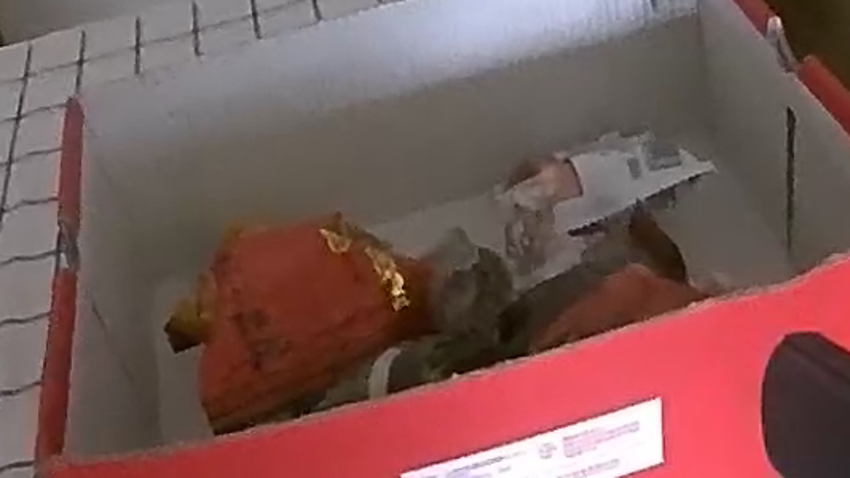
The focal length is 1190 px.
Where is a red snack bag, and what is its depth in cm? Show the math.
Pixel: (306, 300)
Endpoints: (204, 343), (420, 264)
Apparent span = √((420 − 204)² + (343 − 264)²) = 230 px
True span ≈ 8.1 cm
Distance from the camera = focal length × true span / apparent span = 1190 × 8.1 / 230 = 41.9 cm
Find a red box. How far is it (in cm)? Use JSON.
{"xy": [394, 112], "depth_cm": 50.5}
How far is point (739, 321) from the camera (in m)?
0.312
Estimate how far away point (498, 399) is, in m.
0.312
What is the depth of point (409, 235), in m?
0.519
